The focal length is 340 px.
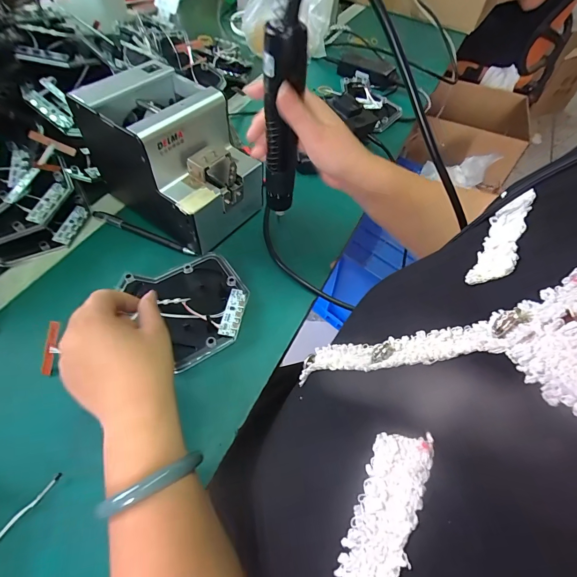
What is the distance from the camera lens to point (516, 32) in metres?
1.450

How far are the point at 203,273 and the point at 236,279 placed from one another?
0.044 metres

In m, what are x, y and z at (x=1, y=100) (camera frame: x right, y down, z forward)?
(-0.410, -0.268, 0.485)

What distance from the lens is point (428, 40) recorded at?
0.996 metres

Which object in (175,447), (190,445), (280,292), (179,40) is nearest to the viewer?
(175,447)

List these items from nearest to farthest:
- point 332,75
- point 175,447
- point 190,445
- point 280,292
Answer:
point 175,447, point 190,445, point 280,292, point 332,75

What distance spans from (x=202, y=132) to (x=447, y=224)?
0.303 m

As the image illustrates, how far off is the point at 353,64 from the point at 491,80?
1.240 metres

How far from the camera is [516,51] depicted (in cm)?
150.8

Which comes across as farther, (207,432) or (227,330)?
(227,330)

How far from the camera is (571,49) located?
6.593 ft

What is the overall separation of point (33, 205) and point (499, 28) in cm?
186.3

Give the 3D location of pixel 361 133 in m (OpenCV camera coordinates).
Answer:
(0.125, -0.263, 0.577)

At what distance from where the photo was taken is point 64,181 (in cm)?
44.2

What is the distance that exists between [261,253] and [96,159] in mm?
265

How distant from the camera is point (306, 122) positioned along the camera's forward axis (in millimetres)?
321

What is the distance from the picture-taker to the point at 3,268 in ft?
1.375

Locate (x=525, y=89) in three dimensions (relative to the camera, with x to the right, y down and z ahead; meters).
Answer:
(1.138, -0.956, 1.631)

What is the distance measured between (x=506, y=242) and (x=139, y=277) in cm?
37.3

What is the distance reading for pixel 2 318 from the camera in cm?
38.4

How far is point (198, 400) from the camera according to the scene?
34.5 cm

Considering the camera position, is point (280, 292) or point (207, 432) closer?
point (207, 432)

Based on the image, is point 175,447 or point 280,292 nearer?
point 175,447
